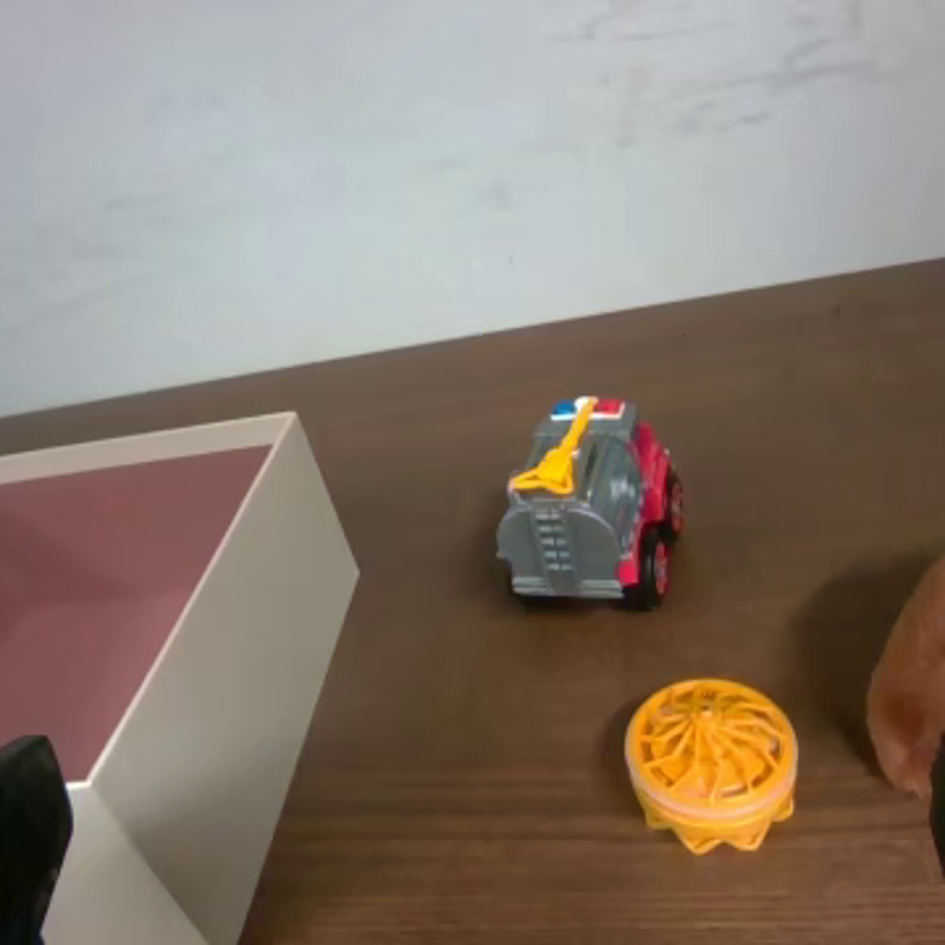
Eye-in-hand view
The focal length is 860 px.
Input: Does a 2 cm opening suffice to grasp the yellow toy at pixel 712,744 across its width? Return a boolean.
Output: False
Input: Range to the toy car at pixel 591,523?
Output: Close to 31.3 cm.
Input: What's the range from the camera to the yellow toy at pixel 712,744?
Output: Approximately 26.2 cm.
